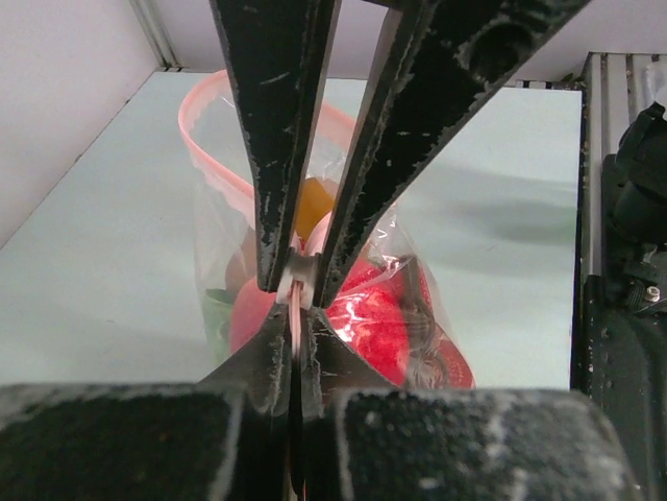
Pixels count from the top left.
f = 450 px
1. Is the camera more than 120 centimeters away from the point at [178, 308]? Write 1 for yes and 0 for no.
0
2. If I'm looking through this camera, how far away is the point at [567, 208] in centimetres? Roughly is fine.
51 centimeters
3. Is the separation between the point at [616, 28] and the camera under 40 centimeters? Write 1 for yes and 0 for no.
0
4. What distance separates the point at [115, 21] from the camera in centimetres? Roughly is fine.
73 centimeters
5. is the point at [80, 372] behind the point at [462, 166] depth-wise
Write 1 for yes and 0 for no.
0
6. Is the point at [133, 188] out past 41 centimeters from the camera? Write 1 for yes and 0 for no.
1
